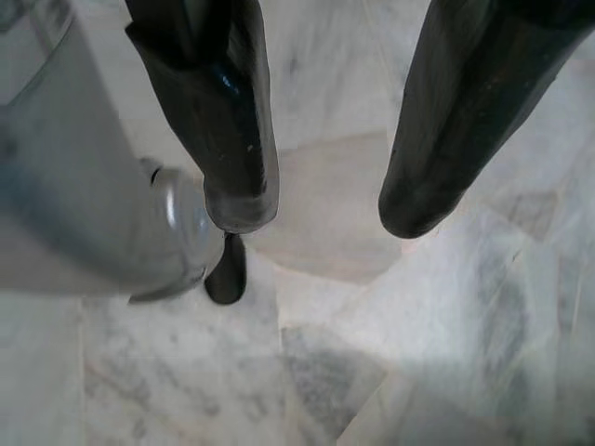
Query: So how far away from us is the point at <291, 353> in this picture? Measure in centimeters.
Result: roughly 58.9 cm
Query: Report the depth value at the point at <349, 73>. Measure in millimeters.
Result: roughly 628 mm
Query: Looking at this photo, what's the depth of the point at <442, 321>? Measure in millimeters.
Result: roughly 611 mm
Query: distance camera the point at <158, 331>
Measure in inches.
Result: roughly 22.7 in
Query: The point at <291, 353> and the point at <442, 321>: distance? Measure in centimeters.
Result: roughly 25.8 cm
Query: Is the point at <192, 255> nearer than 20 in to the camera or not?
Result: yes
